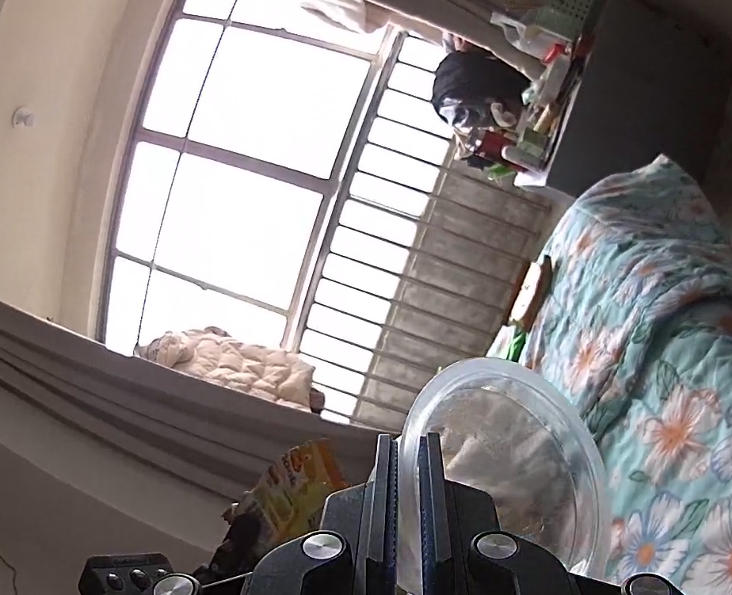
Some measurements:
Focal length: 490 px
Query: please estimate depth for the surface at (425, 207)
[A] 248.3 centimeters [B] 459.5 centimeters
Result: [A]
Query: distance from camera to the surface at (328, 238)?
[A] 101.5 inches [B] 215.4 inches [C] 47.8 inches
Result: [A]
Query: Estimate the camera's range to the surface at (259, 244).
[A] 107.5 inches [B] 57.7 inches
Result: [A]
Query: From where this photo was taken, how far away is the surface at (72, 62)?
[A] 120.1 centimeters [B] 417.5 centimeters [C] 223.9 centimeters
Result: [C]
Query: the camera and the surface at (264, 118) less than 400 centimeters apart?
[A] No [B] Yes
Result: [B]
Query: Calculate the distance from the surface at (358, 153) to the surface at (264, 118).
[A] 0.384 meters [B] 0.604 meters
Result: [B]
